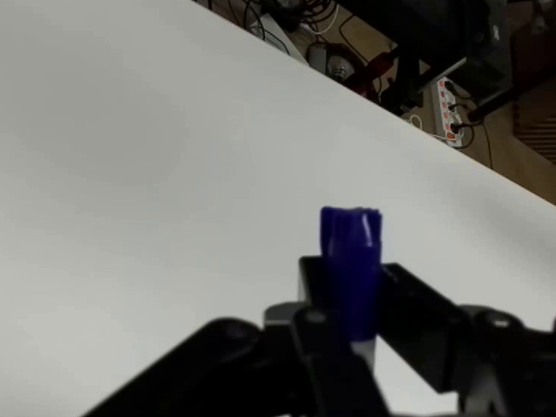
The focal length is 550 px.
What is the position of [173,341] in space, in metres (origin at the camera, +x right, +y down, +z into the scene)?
(-0.063, 0.081, 0.329)

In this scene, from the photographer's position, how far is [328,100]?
48.7 cm

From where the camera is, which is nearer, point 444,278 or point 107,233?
point 107,233

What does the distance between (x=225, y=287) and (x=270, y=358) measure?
0.25m

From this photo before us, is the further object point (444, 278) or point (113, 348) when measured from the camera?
point (444, 278)

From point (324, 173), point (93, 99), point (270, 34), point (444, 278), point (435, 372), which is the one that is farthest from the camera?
point (270, 34)

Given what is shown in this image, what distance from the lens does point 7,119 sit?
1.049ft

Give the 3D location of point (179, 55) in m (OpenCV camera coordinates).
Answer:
(-0.073, -0.113, 0.411)

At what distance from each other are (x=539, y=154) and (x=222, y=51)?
82.18 inches

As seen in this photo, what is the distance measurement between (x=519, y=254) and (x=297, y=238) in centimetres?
28.0

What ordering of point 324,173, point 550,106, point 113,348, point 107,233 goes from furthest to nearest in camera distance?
point 550,106, point 324,173, point 107,233, point 113,348

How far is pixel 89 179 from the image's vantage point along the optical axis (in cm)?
33.5

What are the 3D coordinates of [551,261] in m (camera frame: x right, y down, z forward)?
(0.292, 0.057, 0.598)

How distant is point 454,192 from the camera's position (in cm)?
54.5

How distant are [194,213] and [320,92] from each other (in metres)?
0.18

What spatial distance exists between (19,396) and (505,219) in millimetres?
483

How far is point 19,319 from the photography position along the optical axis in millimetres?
284

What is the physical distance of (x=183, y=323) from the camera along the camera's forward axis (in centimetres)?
33.6

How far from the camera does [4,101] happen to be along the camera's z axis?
1.061ft

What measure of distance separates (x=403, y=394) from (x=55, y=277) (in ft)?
0.87

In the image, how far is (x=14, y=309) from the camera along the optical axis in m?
0.28

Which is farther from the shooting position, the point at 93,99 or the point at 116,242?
the point at 93,99

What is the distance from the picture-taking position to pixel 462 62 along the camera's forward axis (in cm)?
53.7
